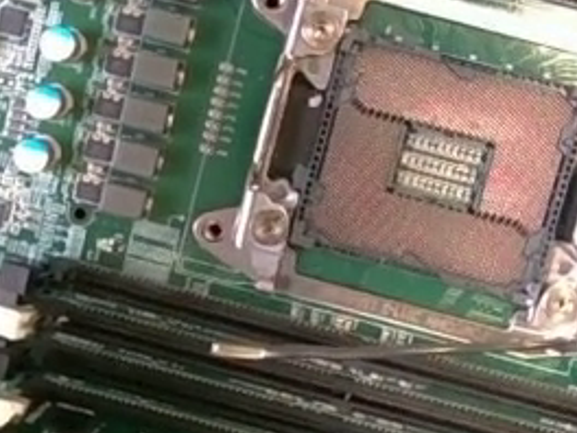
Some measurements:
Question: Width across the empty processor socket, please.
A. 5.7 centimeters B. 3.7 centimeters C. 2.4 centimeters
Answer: A. 5.7 centimeters

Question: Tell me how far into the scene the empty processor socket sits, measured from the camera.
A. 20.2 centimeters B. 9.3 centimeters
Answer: A. 20.2 centimeters

